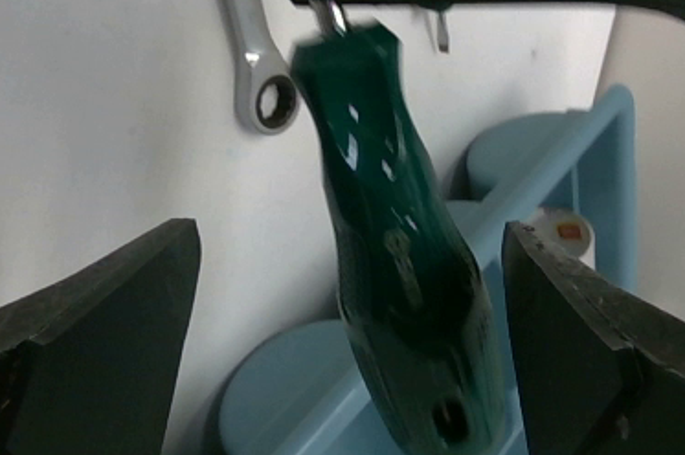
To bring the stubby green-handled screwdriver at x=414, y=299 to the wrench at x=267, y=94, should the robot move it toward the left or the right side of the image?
Left
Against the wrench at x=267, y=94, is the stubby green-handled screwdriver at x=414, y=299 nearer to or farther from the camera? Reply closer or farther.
Closer
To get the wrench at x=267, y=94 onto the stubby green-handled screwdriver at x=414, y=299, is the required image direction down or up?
Down
